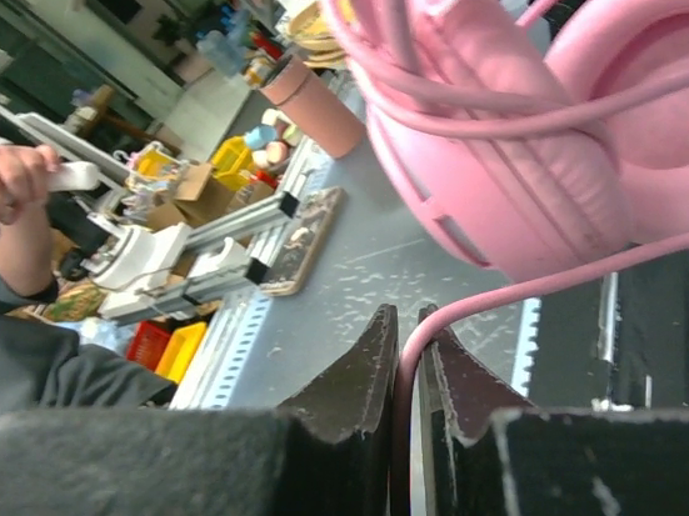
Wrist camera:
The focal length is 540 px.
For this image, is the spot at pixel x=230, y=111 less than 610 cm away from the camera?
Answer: yep
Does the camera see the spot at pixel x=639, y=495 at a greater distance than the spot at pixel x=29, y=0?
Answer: nope
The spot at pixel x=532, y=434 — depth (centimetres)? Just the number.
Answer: 3.2
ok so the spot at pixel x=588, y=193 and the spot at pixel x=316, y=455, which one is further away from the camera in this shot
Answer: spot at pixel x=588, y=193
